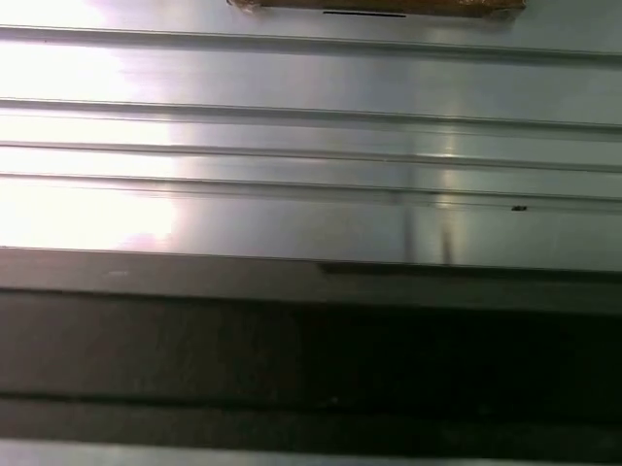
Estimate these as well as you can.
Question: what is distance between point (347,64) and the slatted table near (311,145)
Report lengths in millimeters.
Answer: 47mm.

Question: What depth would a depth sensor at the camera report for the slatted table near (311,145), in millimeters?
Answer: 213mm.

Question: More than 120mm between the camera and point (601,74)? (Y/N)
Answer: Y.

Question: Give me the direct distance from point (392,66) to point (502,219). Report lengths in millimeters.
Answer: 105mm.

